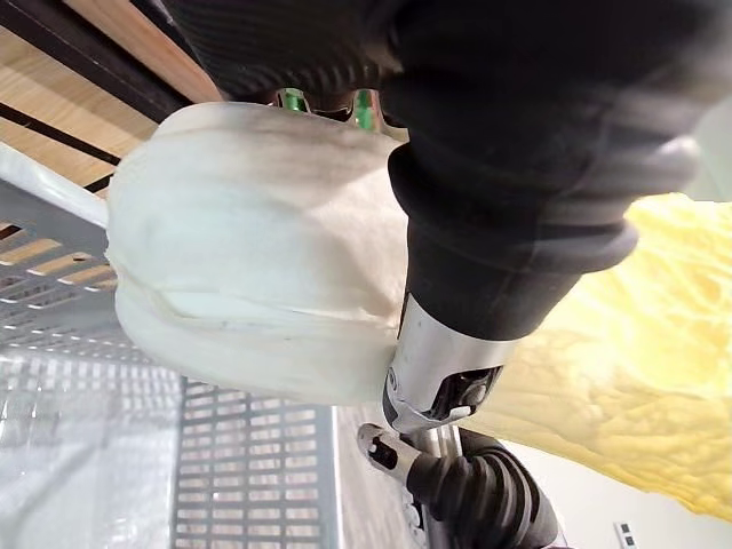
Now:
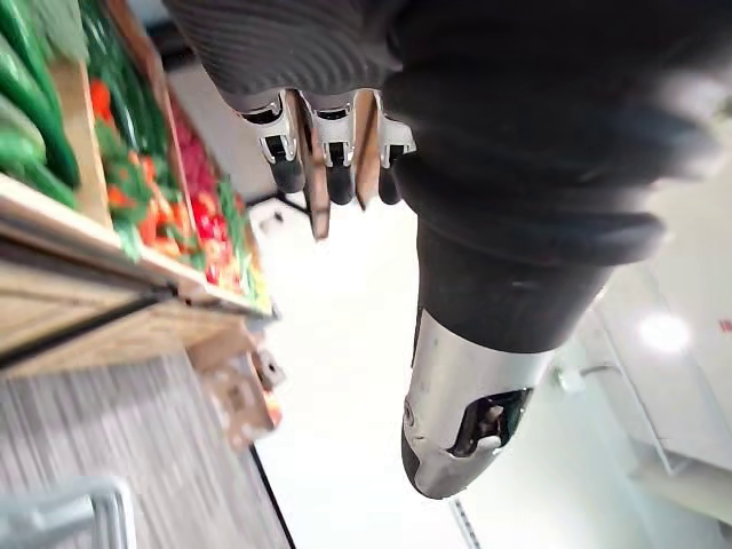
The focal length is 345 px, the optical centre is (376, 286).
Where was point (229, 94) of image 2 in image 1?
on the gripper
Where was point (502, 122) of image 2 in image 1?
on the gripper
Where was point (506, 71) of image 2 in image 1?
on the gripper
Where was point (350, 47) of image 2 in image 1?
on the gripper
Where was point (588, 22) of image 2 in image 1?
on the gripper
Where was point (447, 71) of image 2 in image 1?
on the gripper
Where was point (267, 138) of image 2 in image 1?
moved
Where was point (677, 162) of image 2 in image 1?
on the gripper
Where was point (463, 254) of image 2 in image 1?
on the gripper
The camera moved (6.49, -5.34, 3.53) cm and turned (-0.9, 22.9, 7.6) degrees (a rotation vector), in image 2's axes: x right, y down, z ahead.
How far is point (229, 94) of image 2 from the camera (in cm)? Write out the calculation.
Same point in image 1: it moves with the camera, so can't triangulate
Depth ≈ 9.4 cm
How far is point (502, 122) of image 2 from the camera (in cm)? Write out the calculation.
Same point in image 1: it moves with the camera, so can't triangulate
Depth ≈ 4.4 cm
